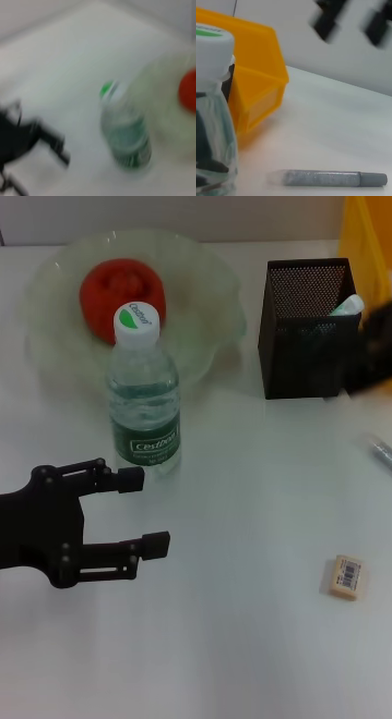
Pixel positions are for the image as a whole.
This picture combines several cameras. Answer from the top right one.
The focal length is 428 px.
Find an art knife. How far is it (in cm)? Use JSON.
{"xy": [331, 177], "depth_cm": 43.2}
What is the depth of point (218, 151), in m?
0.192
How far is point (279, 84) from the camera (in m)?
0.523
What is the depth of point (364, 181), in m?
0.443
